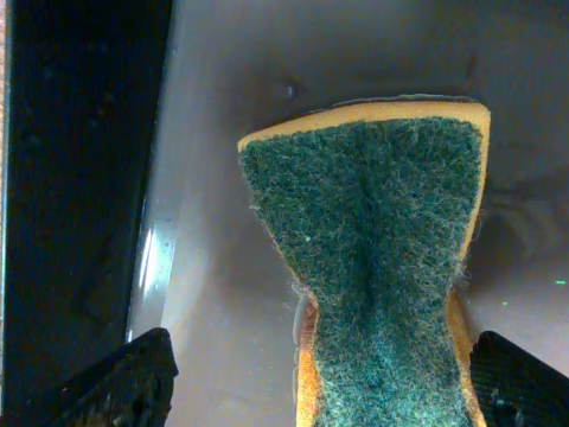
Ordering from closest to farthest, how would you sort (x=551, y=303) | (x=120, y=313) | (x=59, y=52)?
(x=59, y=52) < (x=551, y=303) < (x=120, y=313)

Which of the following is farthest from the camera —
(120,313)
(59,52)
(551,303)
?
(120,313)

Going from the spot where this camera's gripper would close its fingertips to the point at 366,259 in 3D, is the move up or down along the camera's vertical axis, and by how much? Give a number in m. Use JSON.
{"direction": "up", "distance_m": 0.024}

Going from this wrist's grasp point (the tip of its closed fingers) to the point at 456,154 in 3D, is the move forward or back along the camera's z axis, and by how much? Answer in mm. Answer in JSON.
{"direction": "back", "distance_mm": 19}

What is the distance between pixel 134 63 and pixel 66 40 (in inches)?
0.75

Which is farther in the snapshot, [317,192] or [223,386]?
[223,386]

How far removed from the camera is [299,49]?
0.100m

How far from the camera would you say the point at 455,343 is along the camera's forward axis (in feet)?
0.279

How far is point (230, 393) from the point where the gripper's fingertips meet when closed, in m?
0.054

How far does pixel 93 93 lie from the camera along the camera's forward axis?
91 mm

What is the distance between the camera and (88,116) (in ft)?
0.301

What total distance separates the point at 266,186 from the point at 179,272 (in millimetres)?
53

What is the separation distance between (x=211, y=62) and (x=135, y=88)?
21 mm

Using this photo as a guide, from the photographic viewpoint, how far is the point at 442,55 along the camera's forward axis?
0.303 ft

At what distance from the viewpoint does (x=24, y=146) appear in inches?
3.17

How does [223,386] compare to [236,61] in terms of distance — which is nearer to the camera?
[236,61]

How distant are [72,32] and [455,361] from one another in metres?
0.109

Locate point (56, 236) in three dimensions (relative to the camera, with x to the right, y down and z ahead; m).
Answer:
(-0.053, 0.005, 0.095)

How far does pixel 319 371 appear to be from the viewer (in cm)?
9.4

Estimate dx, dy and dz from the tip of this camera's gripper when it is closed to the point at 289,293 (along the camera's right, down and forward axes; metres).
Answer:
(-0.007, -0.010, 0.024)

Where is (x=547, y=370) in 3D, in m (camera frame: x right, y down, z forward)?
(0.049, 0.029, 0.067)

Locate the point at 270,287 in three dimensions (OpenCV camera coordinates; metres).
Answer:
(-0.004, 0.023, 0.119)

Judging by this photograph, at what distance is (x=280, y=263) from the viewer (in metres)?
0.116

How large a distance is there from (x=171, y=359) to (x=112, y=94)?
0.067 meters

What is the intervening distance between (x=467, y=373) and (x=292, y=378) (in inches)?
2.33

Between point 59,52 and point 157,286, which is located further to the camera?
point 157,286

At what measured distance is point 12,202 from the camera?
0.082m
